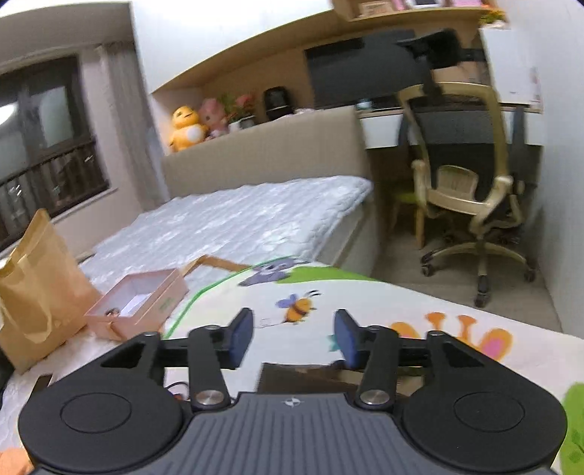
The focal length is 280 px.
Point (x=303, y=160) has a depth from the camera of 137 cm.
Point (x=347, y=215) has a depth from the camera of 103 cm.
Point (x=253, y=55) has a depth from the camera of 159 cm.
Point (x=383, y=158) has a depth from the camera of 141 cm.
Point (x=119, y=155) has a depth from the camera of 228 cm.
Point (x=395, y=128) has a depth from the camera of 116 cm.
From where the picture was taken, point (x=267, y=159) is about 146 cm away.
